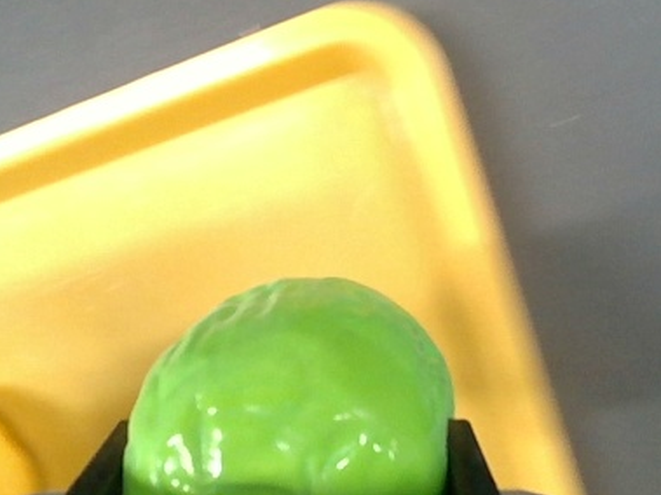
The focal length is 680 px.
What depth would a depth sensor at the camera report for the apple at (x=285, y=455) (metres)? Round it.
0.12 meters
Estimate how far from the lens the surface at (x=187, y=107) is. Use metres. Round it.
0.27 meters
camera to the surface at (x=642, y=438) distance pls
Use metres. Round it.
0.29 meters
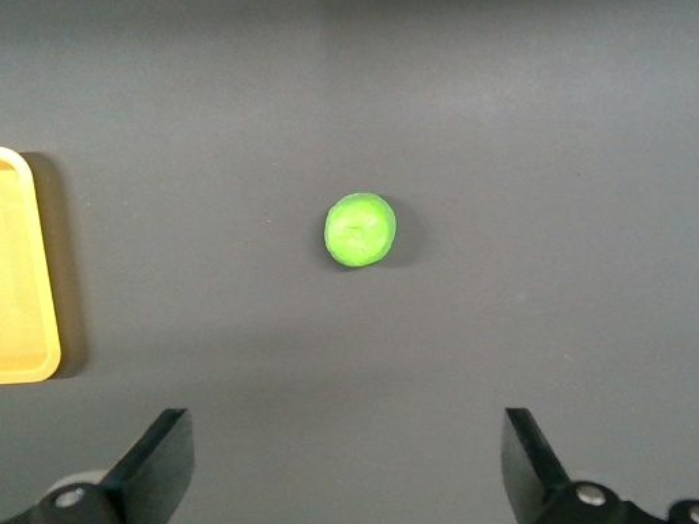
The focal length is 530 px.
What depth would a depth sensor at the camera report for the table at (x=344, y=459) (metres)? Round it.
0.63 meters
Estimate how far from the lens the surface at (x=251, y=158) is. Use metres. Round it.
0.58 meters
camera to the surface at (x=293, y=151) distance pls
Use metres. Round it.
0.57 meters
